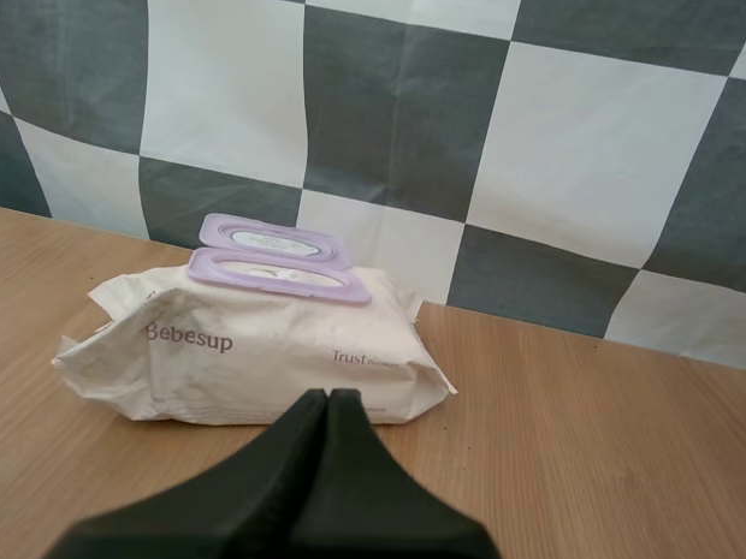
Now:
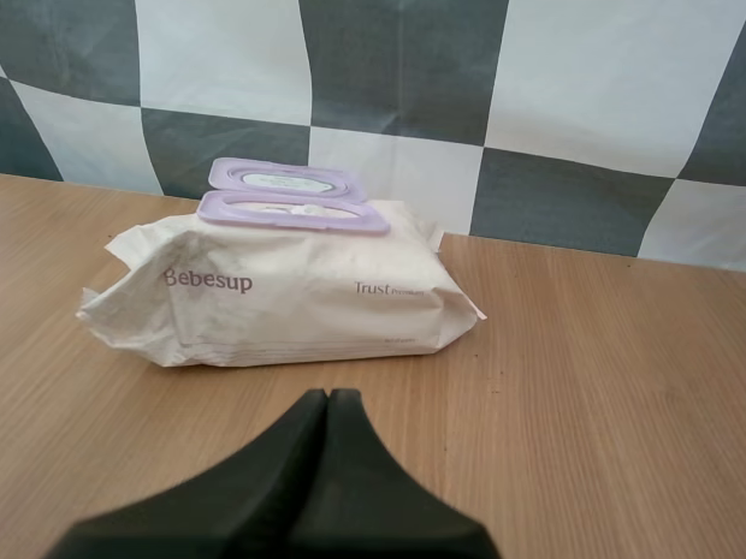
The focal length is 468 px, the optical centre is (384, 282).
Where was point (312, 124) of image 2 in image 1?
[304, 187]
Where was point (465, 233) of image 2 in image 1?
[442, 303]
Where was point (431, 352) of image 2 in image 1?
[401, 423]
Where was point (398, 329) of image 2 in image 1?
[371, 399]
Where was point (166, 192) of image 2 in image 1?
[152, 238]
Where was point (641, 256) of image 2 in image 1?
[607, 338]
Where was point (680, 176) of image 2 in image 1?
[644, 267]
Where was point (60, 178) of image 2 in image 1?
[49, 214]
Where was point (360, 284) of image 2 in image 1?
[338, 352]
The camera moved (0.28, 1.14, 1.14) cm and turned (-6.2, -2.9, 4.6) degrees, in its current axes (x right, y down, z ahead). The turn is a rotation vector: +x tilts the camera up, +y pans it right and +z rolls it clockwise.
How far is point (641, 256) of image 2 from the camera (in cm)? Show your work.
Same point in image 1: (607, 338)
Lens distortion: small
Without the rotation = (607, 338) rotated by (6.2, 2.9, -4.6) degrees = (637, 269)
Shift in y = 269 - 256 = 13 px
Pixels from centre = 269 - 282 = -13 px
Depth = (focal length * move down - pixels from centre * move ahead) / shift = (468 * 1.14 - (-13) * 1.14) / 13 = (533.52 - (-14.82)) / 13 = 548.34 / 13 = 42.2 cm
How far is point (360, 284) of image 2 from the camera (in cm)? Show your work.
Same point in image 1: (338, 352)
Lens distortion: small
Without the rotation = (338, 352) rotated by (6.2, 2.9, -4.6) degrees = (366, 303)
Shift in y = 303 - 284 = 19 px
Pixels from centre = 303 - 282 = 21 px
Depth = (focal length * move down - pixels from centre * move ahead) / shift = (468 * 1.14 - 21 * 1.14) / 19 = (533.52 - 23.94) / 19 = 509.58 / 19 = 26.8 cm
